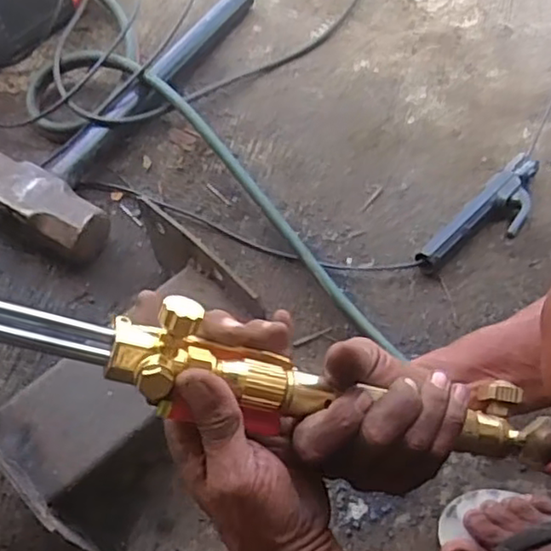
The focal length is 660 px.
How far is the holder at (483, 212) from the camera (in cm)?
72.0
